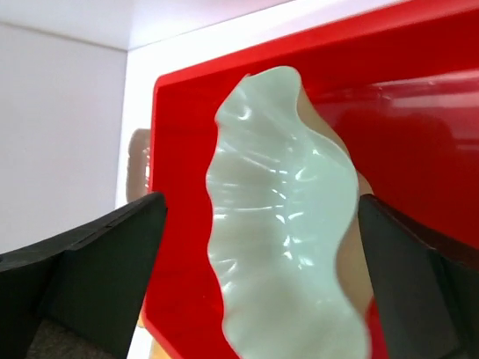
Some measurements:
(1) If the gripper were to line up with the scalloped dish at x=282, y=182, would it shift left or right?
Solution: Right, judging by the image.
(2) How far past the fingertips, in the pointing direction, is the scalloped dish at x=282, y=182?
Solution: 38 millimetres more.
